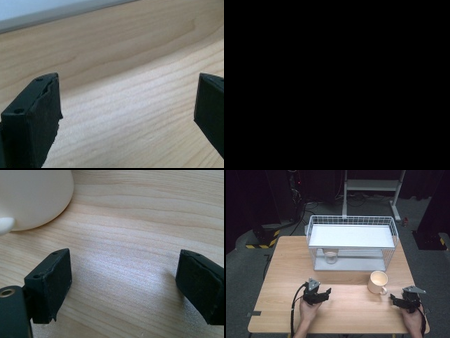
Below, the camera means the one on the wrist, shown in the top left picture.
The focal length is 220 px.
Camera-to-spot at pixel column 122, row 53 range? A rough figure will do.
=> 191 millimetres
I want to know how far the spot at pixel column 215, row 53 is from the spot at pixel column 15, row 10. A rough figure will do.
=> 185 millimetres
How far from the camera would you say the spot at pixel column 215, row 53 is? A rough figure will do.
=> 205 millimetres
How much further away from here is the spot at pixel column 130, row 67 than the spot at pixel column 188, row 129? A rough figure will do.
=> 25 millimetres
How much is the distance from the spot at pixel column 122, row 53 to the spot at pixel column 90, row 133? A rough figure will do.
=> 77 millimetres
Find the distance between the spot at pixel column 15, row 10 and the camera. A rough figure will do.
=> 185 millimetres
